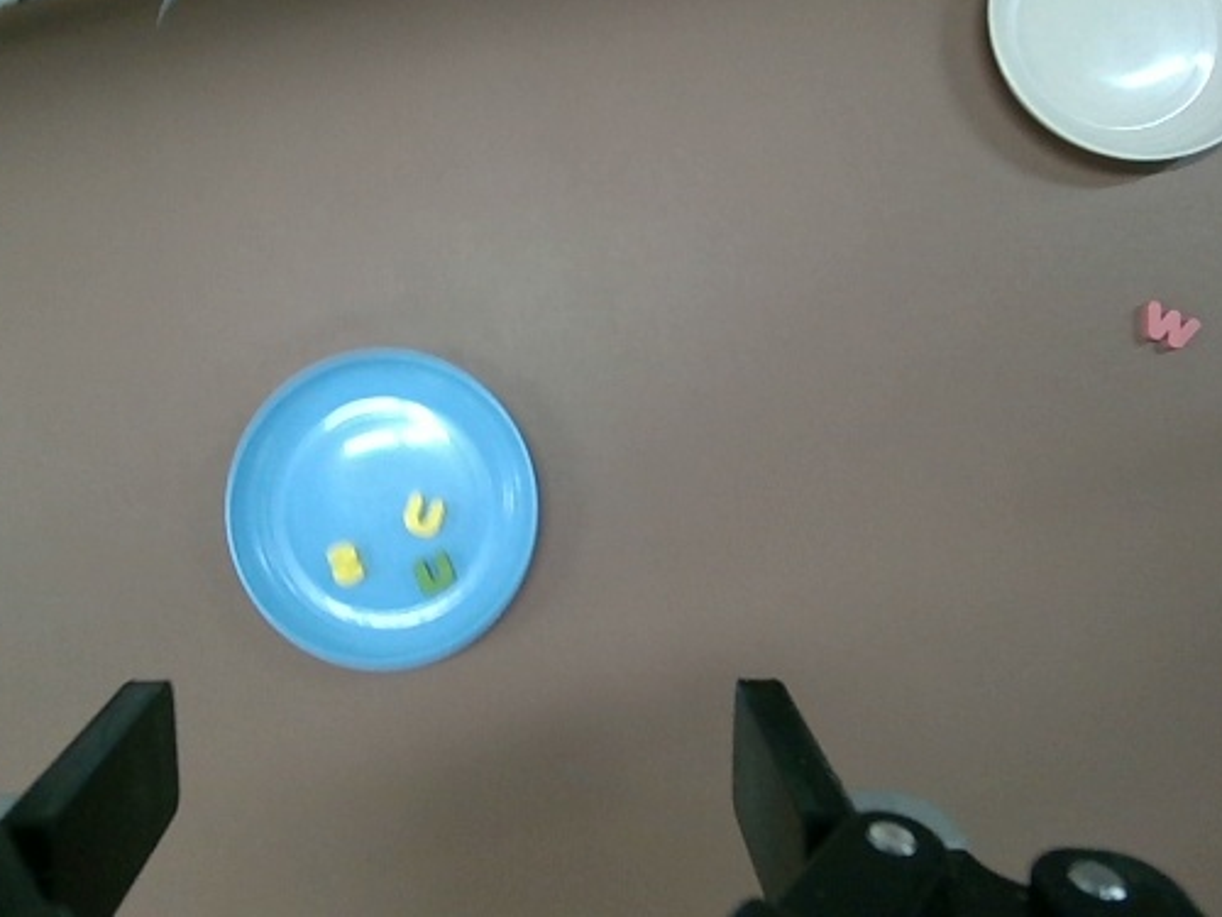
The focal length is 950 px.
<question>Set the gripper width for the blue plate @ (316, 453): how wide is it in inches?</question>
<answer>7.8 inches</answer>
<question>What's the range from the camera to the blue plate @ (316, 453) in inches?</question>
<answer>24.4 inches</answer>
